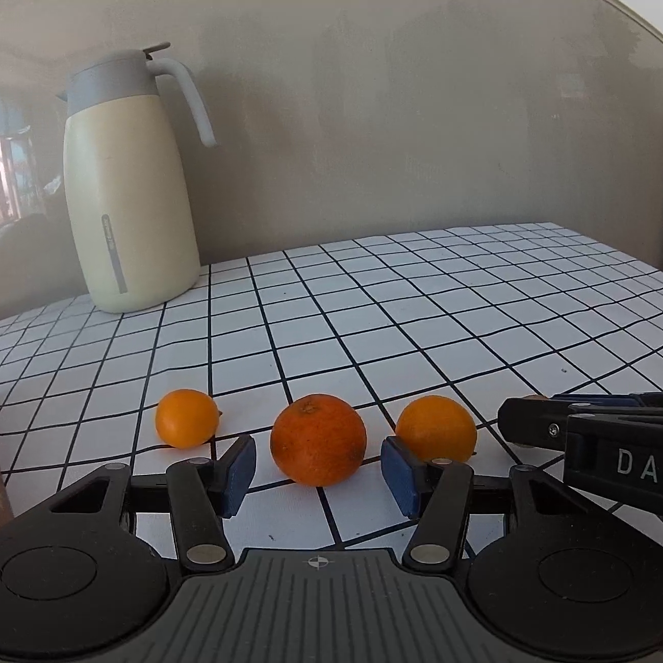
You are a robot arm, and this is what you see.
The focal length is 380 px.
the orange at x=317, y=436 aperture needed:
0.041 m.
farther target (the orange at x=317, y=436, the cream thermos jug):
The cream thermos jug.
